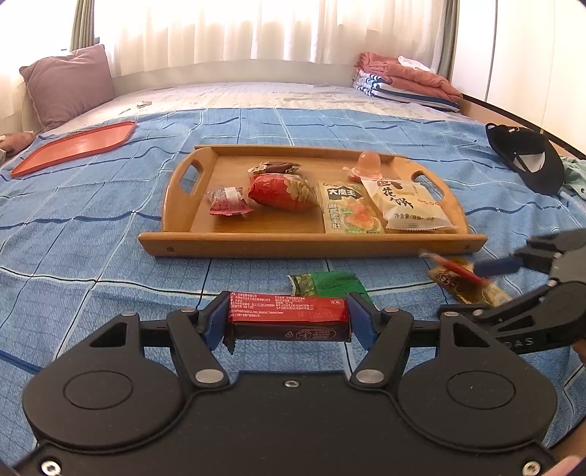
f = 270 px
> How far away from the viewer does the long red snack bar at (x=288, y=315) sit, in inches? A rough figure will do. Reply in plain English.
From the lens, the long red snack bar at (x=288, y=315) is about 5 inches away.
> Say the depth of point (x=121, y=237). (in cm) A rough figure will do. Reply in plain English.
The range from the camera to point (x=121, y=237) is 25 centimeters.
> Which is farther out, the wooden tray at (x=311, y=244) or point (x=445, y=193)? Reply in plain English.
Comparing the wooden tray at (x=311, y=244) with point (x=445, y=193), the object at greater depth is point (x=445, y=193).
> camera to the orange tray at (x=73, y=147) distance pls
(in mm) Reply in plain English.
The distance between the lens and the orange tray at (x=73, y=147) is 511 millimeters.
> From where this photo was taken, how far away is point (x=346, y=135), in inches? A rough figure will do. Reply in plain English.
The distance from the camera to point (x=346, y=135) is 23 inches.
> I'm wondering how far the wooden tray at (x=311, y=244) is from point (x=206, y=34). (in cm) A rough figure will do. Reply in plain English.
The distance separating point (x=206, y=34) and the wooden tray at (x=311, y=244) is roughly 155 centimeters.
